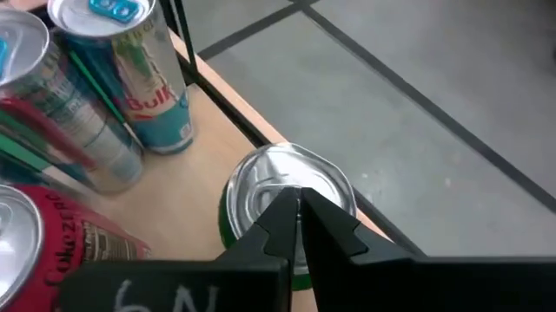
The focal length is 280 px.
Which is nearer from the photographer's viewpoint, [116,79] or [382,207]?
[116,79]

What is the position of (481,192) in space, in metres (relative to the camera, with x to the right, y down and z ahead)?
(0.885, 0.171, 1.202)

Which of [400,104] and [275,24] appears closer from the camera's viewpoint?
[400,104]

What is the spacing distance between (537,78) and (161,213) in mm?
2053

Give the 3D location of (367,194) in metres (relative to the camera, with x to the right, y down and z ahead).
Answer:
(0.376, 0.169, 1.155)

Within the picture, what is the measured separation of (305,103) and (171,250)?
1.180 m

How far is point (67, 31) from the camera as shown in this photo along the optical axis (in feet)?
0.435

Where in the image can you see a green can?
[291, 181]

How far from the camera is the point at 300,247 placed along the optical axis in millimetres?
109

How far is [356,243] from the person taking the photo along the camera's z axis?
6.4 centimetres

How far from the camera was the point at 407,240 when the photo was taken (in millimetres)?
1086

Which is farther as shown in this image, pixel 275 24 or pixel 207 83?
pixel 275 24

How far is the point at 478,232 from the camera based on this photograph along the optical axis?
1119mm

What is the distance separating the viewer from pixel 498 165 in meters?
1.271

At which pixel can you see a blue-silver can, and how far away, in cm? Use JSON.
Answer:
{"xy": [139, 70], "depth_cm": 15.9}

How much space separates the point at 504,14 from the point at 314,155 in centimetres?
231.6

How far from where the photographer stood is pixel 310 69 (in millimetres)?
1430

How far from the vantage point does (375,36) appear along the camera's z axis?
156.6 centimetres

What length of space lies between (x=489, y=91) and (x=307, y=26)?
1.020 meters
